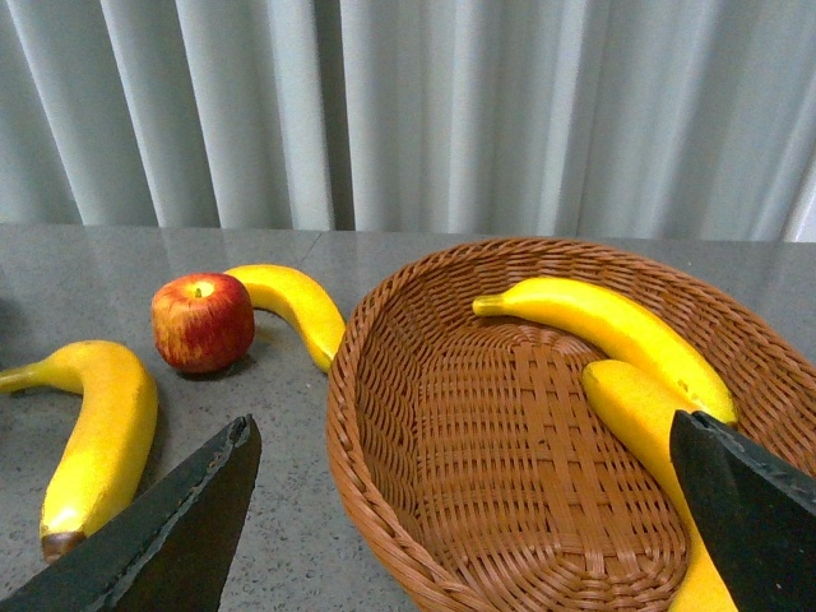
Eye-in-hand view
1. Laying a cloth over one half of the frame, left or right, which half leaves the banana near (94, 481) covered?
left
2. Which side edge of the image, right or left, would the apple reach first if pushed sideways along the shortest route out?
left
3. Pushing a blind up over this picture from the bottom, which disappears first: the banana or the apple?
the banana
